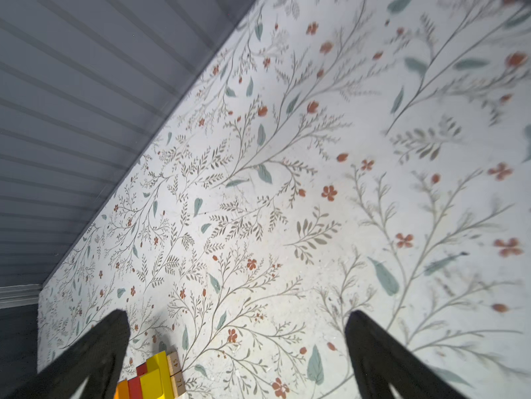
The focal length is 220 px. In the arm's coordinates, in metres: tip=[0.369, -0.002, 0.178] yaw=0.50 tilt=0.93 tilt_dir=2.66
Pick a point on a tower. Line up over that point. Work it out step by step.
Tower: pixel (155, 376)
Going straight down, the gripper lands at: (336, 283)
Gap right in the image: about -0.240 m
Gap up in the image: about -0.122 m
Image right, in the arm's axes = (cos(yaw), sin(yaw)) = (cos(0.50), sin(0.50)) = (0.878, 0.479)
Image up, in the arm's axes = (-sin(yaw), cos(yaw)) = (-0.479, 0.878)
Move = gap right * image right + gap up * image up = -0.240 * (0.878, 0.479) + (-0.122) * (-0.479, 0.878) = (-0.152, -0.222) m
Target = tip + move = (0.369, -0.002) + (-0.152, -0.222) = (0.217, -0.224) m
Distance to move = sqrt((-0.152)^2 + (-0.222)^2) = 0.269 m
Lined up before moving (within 0.02 m)? 0.269 >= 0.02, so no
